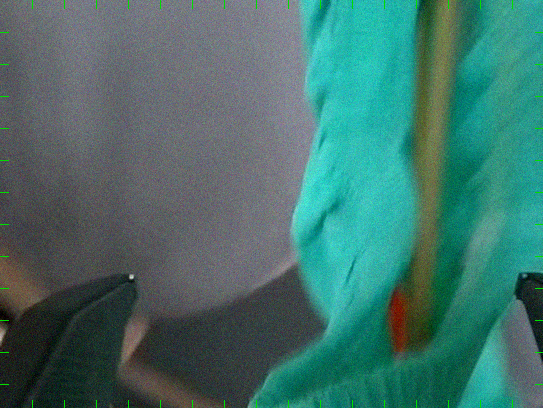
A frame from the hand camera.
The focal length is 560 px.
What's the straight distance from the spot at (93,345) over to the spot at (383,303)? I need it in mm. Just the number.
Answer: 63
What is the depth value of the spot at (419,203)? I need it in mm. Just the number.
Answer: 125
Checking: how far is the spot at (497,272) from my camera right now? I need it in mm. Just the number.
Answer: 116
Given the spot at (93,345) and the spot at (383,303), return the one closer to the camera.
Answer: spot at (93,345)
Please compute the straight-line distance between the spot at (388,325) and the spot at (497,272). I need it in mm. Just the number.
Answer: 25
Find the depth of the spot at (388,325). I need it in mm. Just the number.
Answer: 119
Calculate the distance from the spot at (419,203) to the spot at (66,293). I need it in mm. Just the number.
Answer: 77
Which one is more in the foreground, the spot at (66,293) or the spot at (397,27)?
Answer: spot at (66,293)
